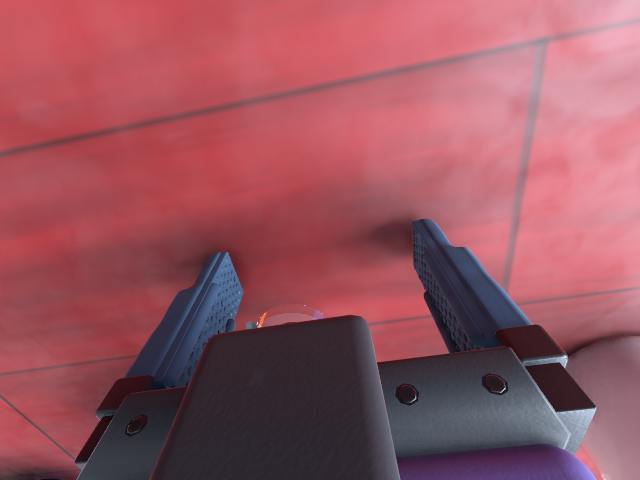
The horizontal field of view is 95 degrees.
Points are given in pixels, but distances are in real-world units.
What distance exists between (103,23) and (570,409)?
0.617ft

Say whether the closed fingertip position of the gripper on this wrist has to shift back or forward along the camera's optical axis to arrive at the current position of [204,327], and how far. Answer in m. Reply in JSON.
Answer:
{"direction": "back", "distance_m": 0.040}

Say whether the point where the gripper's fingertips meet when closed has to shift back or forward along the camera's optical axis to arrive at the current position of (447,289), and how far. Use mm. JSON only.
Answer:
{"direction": "back", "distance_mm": 56}

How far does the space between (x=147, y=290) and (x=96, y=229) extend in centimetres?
4.4

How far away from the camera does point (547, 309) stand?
186mm

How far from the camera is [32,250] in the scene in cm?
16.4

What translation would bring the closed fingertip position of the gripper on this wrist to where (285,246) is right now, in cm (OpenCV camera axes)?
(-2.0, -0.6, 0.5)

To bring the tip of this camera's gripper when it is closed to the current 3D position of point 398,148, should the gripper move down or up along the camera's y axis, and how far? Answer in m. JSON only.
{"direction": "up", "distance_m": 0.052}

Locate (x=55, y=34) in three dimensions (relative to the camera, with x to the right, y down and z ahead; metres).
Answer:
(-0.103, -0.080, 0.115)

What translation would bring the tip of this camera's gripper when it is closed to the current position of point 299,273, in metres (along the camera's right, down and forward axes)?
(-0.013, 0.010, 0.014)

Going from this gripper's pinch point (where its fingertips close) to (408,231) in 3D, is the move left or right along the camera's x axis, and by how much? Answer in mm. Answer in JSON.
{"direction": "right", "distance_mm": 46}

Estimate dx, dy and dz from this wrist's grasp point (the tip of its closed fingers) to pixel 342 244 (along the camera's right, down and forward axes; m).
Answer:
(0.011, -0.007, 0.004)

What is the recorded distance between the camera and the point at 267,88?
0.409 ft

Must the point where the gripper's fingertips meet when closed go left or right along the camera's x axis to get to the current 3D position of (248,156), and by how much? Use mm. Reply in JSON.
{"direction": "left", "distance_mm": 34}

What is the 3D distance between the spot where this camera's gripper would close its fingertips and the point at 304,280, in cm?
2.4

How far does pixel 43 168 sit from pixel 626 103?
265 millimetres

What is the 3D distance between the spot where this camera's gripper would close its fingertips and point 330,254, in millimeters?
9

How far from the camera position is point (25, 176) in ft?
0.470

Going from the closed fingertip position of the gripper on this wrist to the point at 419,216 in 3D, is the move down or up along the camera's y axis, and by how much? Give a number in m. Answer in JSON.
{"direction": "up", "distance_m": 0.022}

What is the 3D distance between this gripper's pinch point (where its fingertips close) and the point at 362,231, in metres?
0.026
